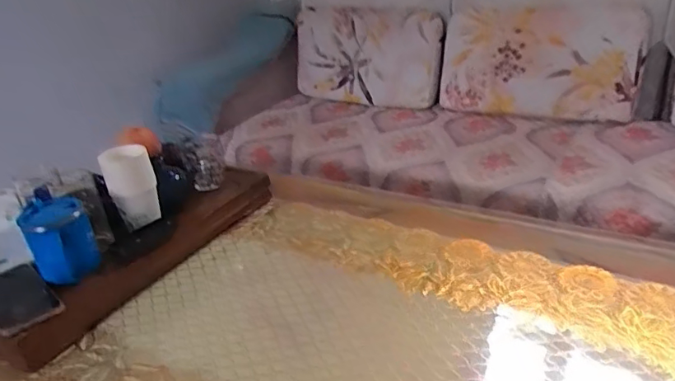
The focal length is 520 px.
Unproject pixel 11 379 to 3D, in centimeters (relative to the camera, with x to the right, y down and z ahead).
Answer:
(-42.0, 24.4, 67.0)

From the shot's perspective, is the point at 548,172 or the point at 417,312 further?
the point at 548,172

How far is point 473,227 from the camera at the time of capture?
925 millimetres

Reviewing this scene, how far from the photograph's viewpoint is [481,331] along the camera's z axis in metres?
0.677

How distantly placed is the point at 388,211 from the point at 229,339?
39.8 cm

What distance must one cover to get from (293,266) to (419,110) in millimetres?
1004

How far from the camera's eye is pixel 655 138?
1.383 m

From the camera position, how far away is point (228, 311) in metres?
0.766

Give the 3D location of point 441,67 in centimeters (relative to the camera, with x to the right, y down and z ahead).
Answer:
(33.3, -39.4, 166.0)

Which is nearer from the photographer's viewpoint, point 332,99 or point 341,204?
point 341,204

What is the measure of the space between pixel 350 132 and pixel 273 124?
0.889 ft

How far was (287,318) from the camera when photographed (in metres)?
0.736

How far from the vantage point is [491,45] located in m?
1.527

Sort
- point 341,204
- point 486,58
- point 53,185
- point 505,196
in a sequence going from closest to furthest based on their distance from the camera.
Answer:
1. point 53,185
2. point 341,204
3. point 505,196
4. point 486,58

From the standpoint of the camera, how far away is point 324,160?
1488mm

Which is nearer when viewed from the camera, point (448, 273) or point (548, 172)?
point (448, 273)

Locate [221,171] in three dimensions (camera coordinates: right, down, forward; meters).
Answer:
(-0.225, -0.036, 1.003)

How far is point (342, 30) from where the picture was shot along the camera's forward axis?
1.944m

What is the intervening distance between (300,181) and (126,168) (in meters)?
0.394

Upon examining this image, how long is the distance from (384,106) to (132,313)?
1.196 meters

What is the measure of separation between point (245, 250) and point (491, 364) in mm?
460

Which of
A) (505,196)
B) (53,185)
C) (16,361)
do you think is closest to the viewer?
(16,361)

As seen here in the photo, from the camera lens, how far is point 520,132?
1.533 m
